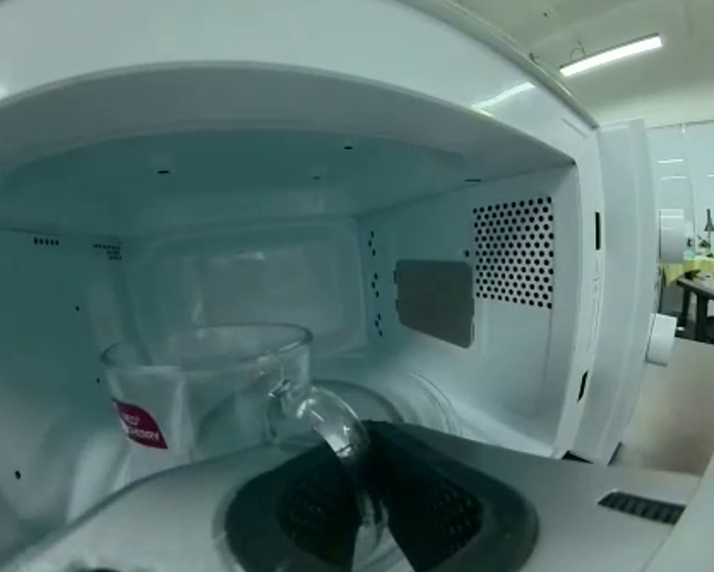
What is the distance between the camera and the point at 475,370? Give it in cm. About 19.1 cm
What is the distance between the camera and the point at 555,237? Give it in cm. About 12.1 cm
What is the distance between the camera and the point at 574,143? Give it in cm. About 9.7 cm
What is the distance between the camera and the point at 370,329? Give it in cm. About 34.7 cm
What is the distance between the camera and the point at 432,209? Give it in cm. About 21.4 cm
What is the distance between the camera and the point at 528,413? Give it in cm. About 14.7 cm
